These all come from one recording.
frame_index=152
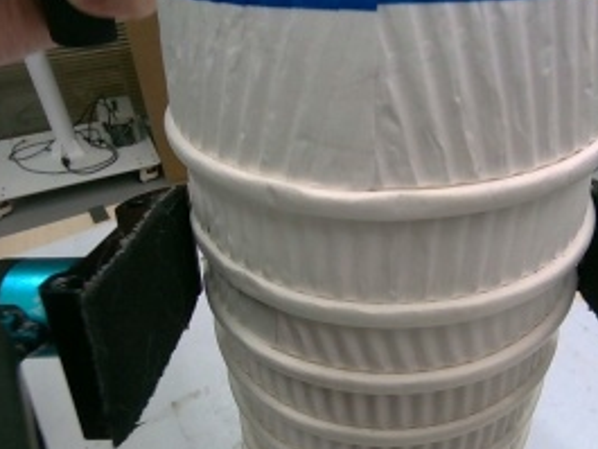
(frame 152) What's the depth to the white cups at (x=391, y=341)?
71 mm

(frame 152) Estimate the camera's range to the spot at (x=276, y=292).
72 mm

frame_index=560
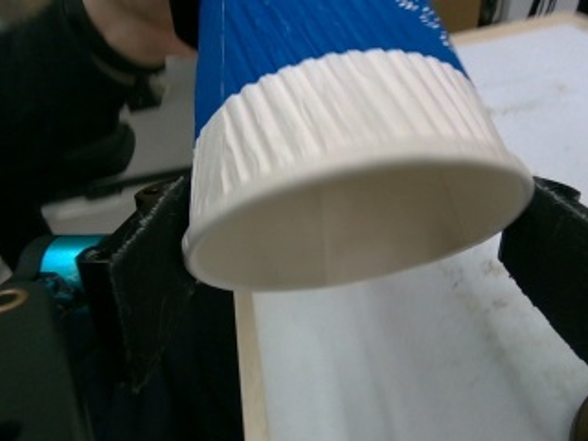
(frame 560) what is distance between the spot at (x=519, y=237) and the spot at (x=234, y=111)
72 mm

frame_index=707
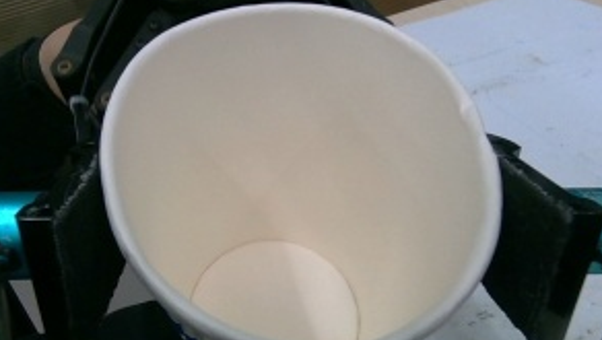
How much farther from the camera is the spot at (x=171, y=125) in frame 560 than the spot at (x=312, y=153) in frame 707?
1754 mm

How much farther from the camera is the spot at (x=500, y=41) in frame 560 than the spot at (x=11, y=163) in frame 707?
274 mm

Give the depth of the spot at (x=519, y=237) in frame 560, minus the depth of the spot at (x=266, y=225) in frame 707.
-56 mm

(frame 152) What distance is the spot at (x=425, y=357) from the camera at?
73 mm

